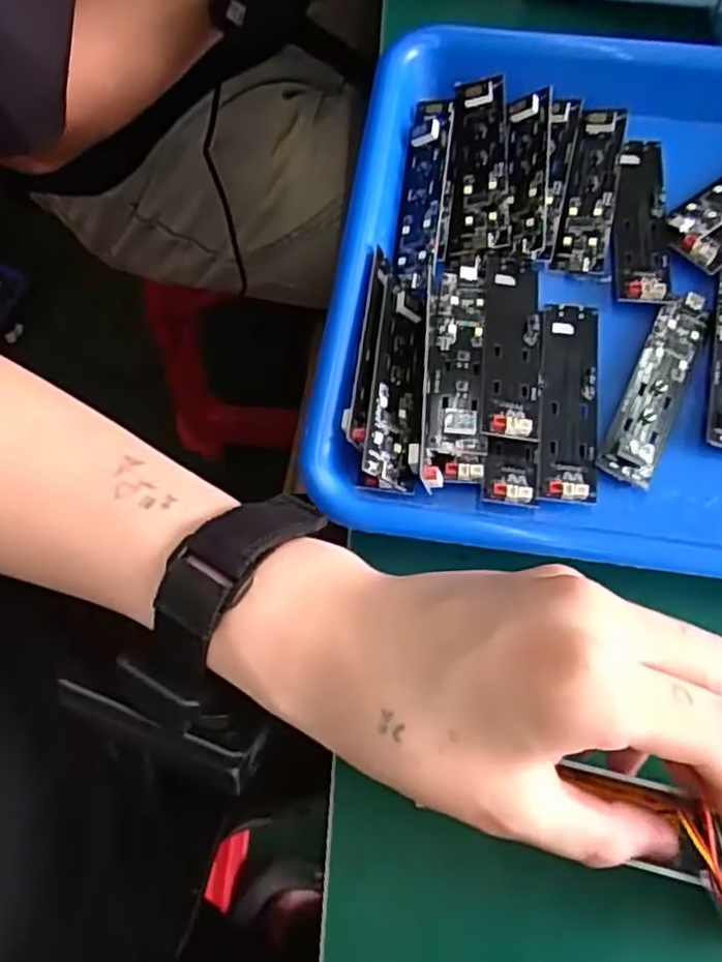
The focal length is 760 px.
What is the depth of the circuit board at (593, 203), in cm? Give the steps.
Endpoints: (609, 109), (576, 275)
Real span ≈ 7.8 cm
Span in the image = sqrt((609 - 576)^2 + (275 - 109)^2) = 169 px
Depth = focal length * real span / span in the image = 760 * 7.8 / 169 = 35.1 cm
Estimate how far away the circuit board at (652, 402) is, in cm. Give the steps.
Endpoints: (694, 293), (619, 481)
Real span ≈ 8.5 cm
Span in the image = sqrt((694 - 619)^2 + (481 - 293)^2) = 202 px
Depth = focal length * real span / span in the image = 760 * 8.5 / 202 = 32.0 cm
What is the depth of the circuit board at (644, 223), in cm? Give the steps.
Endpoints: (634, 140), (643, 304)
Real span ≈ 7.4 cm
Span in the image = sqrt((643 - 634)^2 + (304 - 140)^2) = 164 px
Depth = focal length * real span / span in the image = 760 * 7.4 / 164 = 34.3 cm
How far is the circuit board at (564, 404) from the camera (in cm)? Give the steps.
Endpoints: (569, 305), (567, 502)
Real span ≈ 8.2 cm
Span in the image = sqrt((569 - 567)^2 + (502 - 305)^2) = 197 px
Depth = focal length * real span / span in the image = 760 * 8.2 / 197 = 31.6 cm
